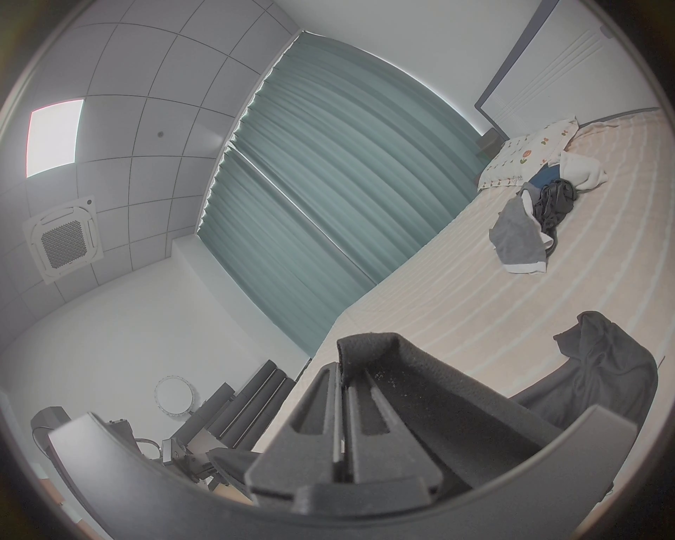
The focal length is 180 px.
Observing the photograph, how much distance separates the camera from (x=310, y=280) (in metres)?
2.17

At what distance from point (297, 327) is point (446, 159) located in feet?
8.77

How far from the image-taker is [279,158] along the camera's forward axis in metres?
1.75

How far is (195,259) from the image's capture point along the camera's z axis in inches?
94.62

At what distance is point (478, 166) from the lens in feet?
3.93

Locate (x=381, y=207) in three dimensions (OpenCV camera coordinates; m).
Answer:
(0.412, -0.574, 1.611)

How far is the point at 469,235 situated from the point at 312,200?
1490mm

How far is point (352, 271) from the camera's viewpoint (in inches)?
75.86

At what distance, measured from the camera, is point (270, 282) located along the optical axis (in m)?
2.41

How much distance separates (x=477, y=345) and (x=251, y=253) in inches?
99.94

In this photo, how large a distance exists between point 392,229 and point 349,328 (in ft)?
3.28

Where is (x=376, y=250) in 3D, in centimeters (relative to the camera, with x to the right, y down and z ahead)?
(39.5, -19.7, 177.0)

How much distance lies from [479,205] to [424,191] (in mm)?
639

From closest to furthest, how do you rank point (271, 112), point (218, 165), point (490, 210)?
1. point (490, 210)
2. point (271, 112)
3. point (218, 165)

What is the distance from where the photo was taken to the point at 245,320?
7.915ft

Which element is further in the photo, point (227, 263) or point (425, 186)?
point (227, 263)

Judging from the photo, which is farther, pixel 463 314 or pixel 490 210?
pixel 490 210

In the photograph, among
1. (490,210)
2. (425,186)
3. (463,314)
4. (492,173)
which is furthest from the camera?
(425,186)

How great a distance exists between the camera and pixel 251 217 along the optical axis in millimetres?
2148

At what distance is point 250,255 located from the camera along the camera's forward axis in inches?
93.49

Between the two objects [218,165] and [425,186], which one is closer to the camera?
[425,186]

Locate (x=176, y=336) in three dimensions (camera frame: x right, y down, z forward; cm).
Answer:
(-216.6, 89.3, 188.6)

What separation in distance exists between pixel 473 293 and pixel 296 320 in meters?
2.36
